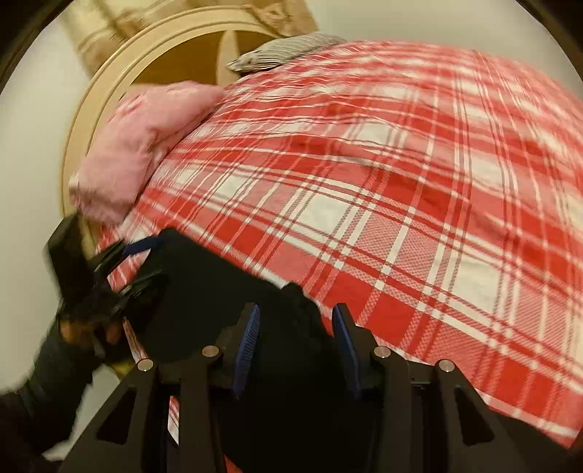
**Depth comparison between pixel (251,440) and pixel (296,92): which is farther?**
pixel (296,92)

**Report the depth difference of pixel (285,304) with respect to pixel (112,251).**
approximately -2.5 in

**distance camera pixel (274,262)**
approximately 8.5 in

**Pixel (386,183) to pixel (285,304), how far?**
approximately 6.4 in

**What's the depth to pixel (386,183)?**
approximately 8.5 in

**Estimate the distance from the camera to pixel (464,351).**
approximately 4.7 in

